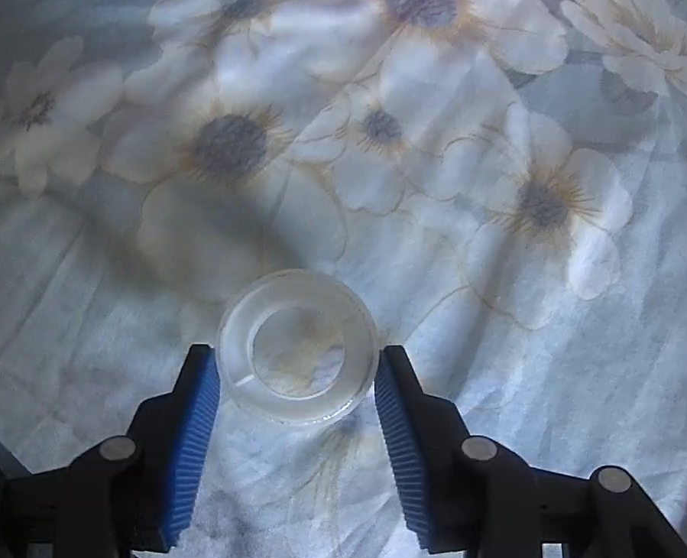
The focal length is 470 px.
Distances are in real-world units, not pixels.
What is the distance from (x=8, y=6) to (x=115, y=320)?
184 millimetres

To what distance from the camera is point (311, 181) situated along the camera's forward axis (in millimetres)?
158

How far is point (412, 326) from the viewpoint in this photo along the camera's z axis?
0.152 metres

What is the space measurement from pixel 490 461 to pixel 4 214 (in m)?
0.182

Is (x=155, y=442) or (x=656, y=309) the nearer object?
(x=155, y=442)

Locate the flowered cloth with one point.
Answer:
(446, 147)

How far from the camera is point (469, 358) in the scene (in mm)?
151

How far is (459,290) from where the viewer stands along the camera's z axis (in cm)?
15.5

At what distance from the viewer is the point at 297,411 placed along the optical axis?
4.72 inches

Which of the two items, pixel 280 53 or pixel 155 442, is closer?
pixel 155 442

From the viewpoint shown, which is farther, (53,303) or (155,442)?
(53,303)

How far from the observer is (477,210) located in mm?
162

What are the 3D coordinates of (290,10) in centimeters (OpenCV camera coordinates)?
(-2.0, -11.2, 17.3)

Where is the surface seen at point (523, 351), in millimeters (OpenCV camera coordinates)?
(62, 26, 152)

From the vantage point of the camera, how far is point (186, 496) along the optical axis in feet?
0.253

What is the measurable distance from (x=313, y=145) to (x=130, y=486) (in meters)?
0.127

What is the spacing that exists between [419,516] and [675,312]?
154 millimetres

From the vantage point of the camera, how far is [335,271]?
153 mm

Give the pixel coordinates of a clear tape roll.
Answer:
[297, 357]
